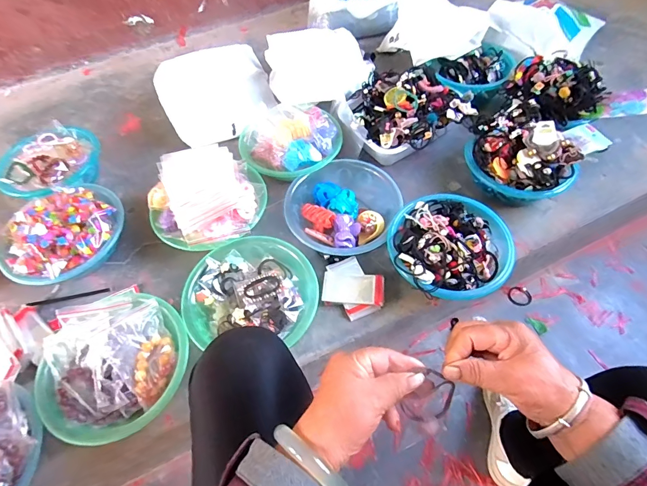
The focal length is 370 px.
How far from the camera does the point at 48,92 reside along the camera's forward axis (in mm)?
1143

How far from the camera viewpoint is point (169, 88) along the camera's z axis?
40.07 inches

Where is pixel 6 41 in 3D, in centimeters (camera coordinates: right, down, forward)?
(-90.7, -57.6, 106.2)

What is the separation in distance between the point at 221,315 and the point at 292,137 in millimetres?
413

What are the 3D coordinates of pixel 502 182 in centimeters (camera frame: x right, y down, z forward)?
(37.1, -12.5, 76.5)

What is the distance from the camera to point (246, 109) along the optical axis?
103.3 cm

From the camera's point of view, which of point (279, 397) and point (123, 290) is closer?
point (279, 397)

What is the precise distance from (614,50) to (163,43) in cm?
143.6

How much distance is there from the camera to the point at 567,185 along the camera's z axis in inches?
30.90

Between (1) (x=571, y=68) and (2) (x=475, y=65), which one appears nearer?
(1) (x=571, y=68)

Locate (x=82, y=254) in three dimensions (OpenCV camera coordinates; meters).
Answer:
(-0.468, 0.023, 0.719)

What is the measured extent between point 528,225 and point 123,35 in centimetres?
130.9

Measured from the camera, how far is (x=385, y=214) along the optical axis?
803 mm

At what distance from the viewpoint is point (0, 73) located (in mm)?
1104

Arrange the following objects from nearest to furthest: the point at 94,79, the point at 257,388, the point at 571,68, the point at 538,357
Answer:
the point at 538,357 < the point at 257,388 < the point at 571,68 < the point at 94,79

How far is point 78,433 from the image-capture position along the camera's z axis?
56.6 centimetres

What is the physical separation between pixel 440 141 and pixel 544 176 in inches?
11.13

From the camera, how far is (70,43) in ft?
3.740

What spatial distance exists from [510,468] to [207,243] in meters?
0.693

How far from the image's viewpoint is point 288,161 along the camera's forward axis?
0.820 m

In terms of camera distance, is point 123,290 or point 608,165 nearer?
point 123,290

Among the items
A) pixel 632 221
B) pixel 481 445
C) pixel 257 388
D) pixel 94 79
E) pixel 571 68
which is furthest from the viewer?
pixel 94 79

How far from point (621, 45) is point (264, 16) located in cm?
116.0
